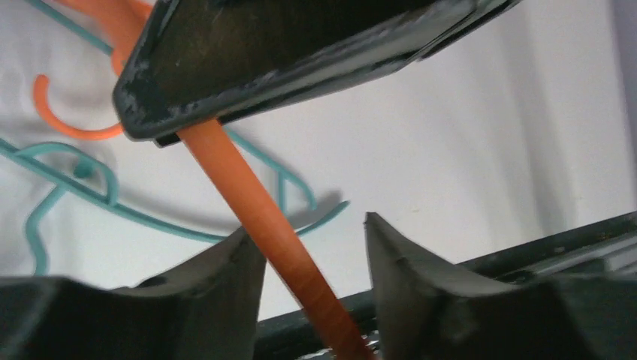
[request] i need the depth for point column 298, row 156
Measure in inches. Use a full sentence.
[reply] The camera is separated from point column 298, row 156 by 11.8 in.
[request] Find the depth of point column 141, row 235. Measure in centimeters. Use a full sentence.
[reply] Point column 141, row 235 has a depth from the camera of 24.1 cm.
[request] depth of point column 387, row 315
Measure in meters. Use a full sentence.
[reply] The camera sees point column 387, row 315 at a depth of 0.097 m.
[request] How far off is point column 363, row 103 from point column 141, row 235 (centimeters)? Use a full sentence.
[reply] The distance of point column 141, row 235 from point column 363, row 103 is about 23.7 cm.
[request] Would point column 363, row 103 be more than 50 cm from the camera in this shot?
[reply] No
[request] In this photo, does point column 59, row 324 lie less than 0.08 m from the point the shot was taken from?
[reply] Yes
